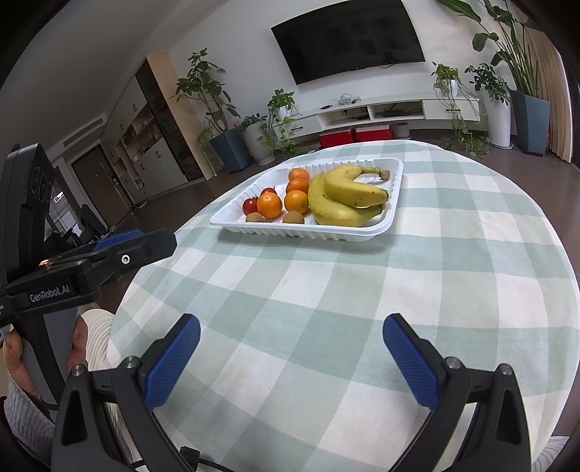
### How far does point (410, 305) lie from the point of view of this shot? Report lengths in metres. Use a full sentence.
The camera is separated from point (410, 305) by 0.159 metres.

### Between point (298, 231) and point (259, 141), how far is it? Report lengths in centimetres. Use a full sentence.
The straight-line distance between point (259, 141) and point (298, 231) is 227.3 centimetres.

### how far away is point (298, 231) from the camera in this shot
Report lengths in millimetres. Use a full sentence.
From the lens, point (298, 231) is about 260 millimetres away.

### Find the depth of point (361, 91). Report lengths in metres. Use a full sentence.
The camera is separated from point (361, 91) by 1.744 metres.

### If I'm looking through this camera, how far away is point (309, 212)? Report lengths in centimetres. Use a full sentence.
The camera sees point (309, 212) at a depth of 32.3 centimetres.

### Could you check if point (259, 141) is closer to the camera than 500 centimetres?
Yes

